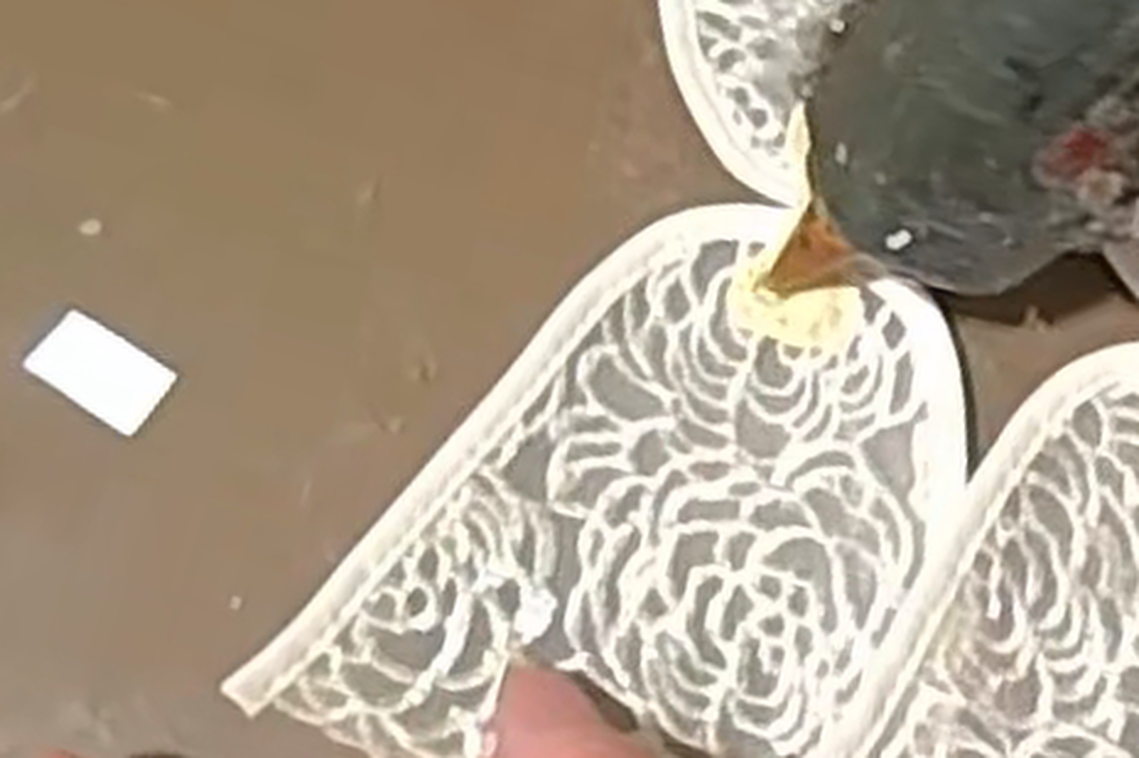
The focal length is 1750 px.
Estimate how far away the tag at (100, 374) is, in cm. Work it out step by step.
Endpoints: (45, 334), (156, 412)
Physical size ≈ 2.2 cm
Size in pixels = √((156 − 45)² + (412 − 334)²) = 136 px
Depth = focal length × physical size ÷ size in pixels = 1750 × 2.2 ÷ 136 = 28.3 cm
